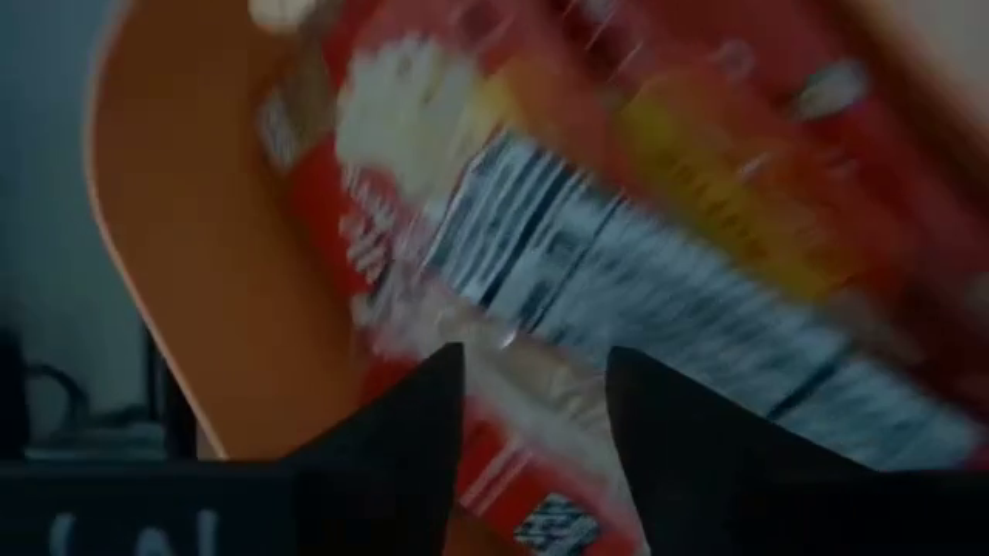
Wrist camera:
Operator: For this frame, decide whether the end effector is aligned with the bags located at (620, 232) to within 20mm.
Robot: No
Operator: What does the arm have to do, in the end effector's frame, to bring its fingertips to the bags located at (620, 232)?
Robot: Right 19mm / up 26mm / forward 20mm
